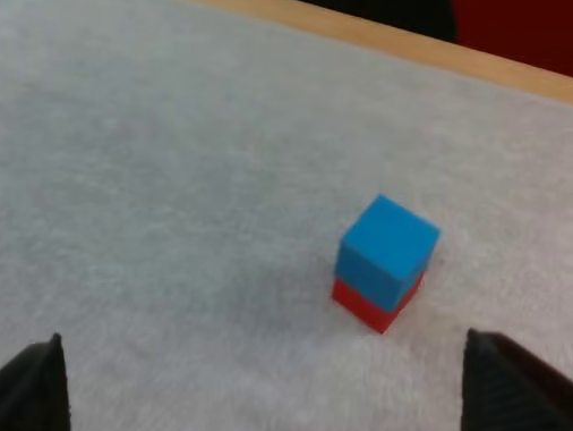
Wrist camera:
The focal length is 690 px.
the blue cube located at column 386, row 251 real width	4.3 cm
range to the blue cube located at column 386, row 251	36.4 cm
